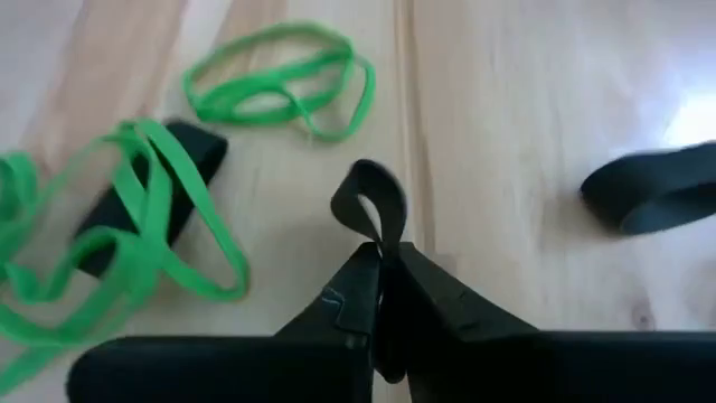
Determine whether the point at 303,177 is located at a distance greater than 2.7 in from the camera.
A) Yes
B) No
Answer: A
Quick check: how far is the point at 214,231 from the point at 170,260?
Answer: 14 mm
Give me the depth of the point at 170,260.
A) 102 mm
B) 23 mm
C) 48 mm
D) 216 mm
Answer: A
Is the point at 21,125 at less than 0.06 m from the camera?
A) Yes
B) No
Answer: B
